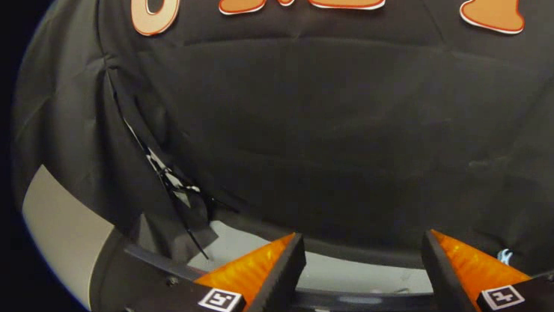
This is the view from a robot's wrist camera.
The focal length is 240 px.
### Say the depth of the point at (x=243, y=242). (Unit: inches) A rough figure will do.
48

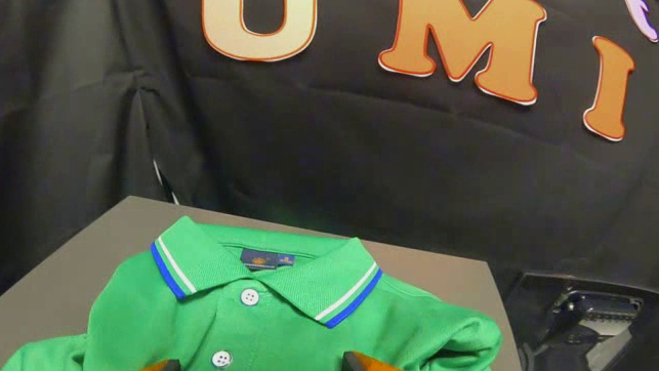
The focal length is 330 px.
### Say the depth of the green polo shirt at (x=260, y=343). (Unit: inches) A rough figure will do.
6

